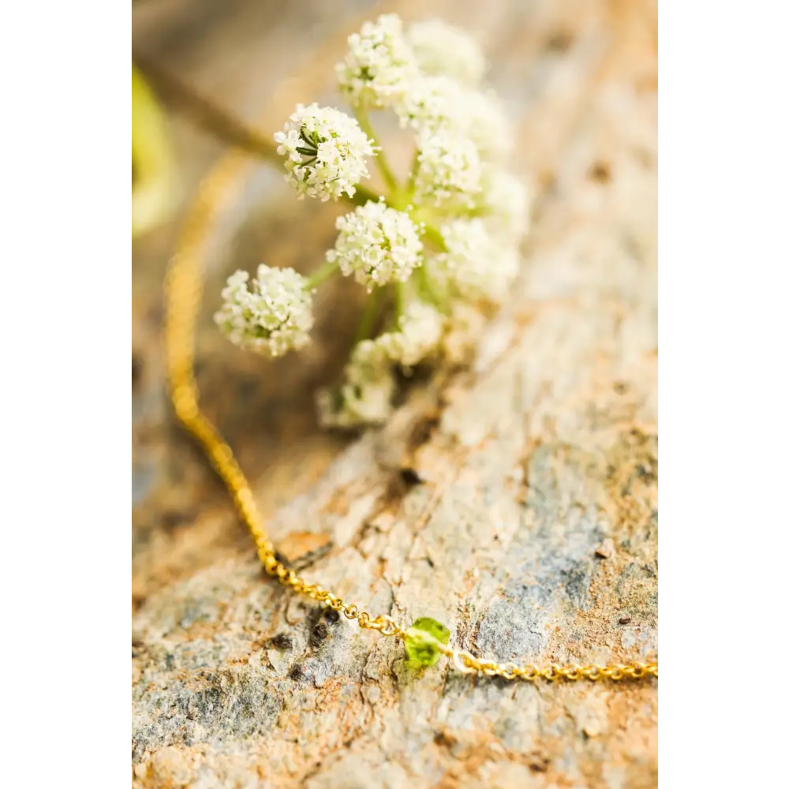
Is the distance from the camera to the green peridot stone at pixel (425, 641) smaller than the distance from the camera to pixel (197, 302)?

yes

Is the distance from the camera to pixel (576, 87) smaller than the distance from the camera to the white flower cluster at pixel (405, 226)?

no

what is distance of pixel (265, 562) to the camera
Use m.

0.104 m

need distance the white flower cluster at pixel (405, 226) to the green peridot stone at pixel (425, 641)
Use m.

0.037 m

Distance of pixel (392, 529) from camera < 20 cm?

yes

